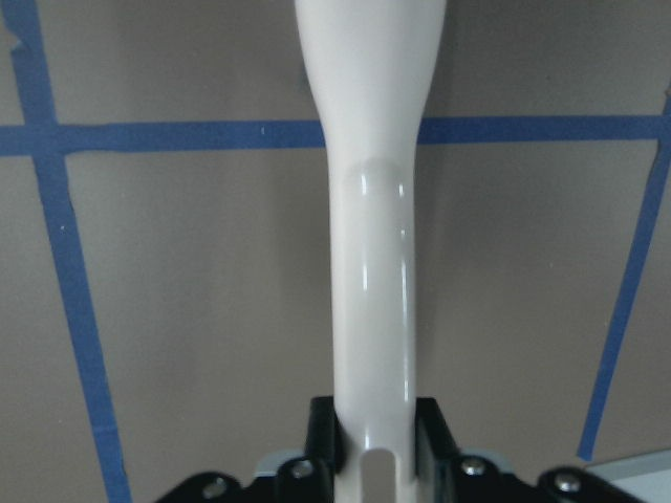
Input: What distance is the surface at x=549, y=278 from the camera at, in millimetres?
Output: ~222 millimetres.
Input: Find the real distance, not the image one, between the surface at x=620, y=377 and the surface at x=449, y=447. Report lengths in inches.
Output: ~7.0 inches.
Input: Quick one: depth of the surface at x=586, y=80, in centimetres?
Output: ~19.1 centimetres.
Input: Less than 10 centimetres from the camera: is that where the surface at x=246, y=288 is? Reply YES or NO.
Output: NO.
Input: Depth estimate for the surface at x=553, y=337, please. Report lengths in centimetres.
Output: ~23.5 centimetres.
